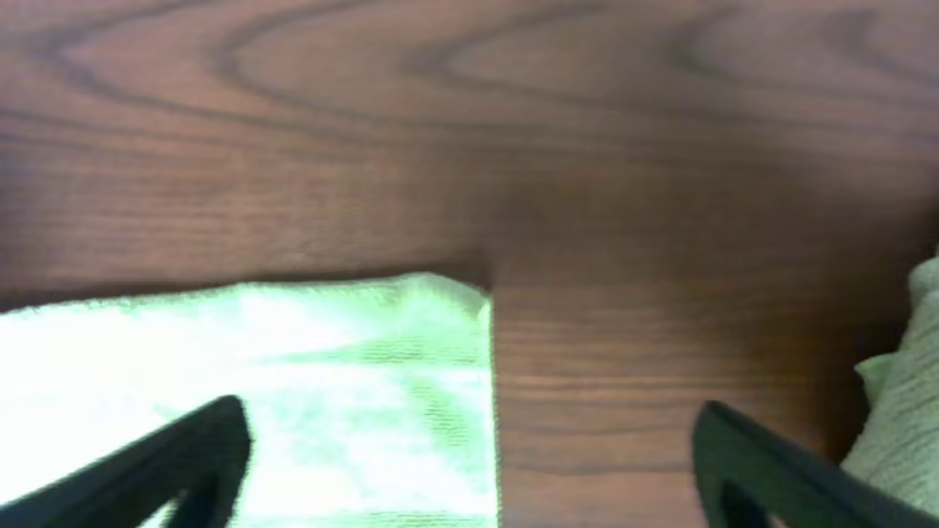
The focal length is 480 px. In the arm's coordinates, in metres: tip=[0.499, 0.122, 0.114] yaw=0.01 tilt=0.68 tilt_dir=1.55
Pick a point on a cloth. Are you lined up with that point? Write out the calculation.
Cloth: pixel (354, 360)
Spot straight below the gripper: (461, 408)
Error right in the image ≈ -0.049 m
Error up in the image ≈ 0.020 m
Image right, in the arm's axes = (cos(yaw), sin(yaw)) = (cos(0.01), sin(0.01)) = (1.000, 0.010)
Image up, in the arm's axes = (-sin(yaw), cos(yaw)) = (-0.010, 1.000)
Move = error right · image right + error up · image up = -0.049 · (1.000, 0.010) + 0.020 · (-0.010, 1.000) = (-0.049, 0.020) m
Target = tip + move = (0.499, 0.122) + (-0.049, 0.020) = (0.450, 0.142) m
Length of the move = √((-0.049)² + 0.020²) = 0.053 m
Lined up (within 0.02 m)? 0.053 ≥ 0.02, so no
